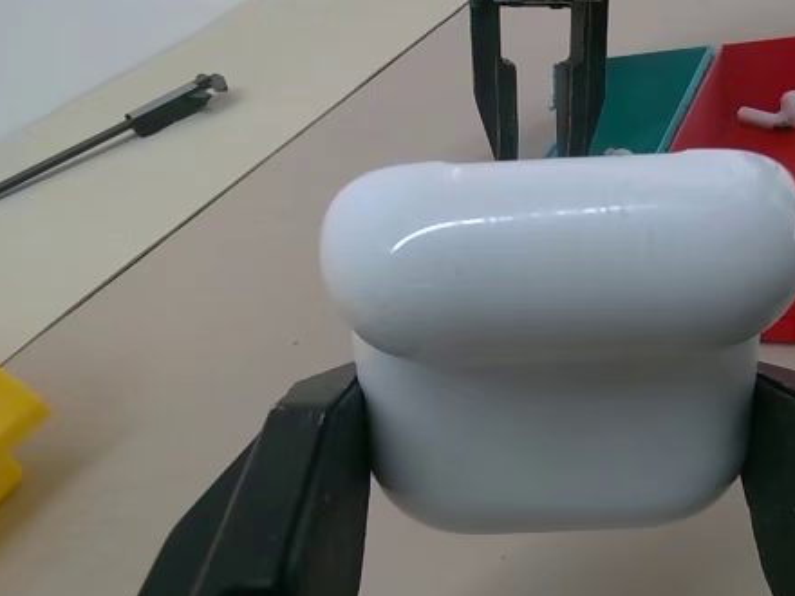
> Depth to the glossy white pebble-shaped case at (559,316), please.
Its depth is about 2.8 in.
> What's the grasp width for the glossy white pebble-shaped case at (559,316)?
I'd put it at 1.8 in.
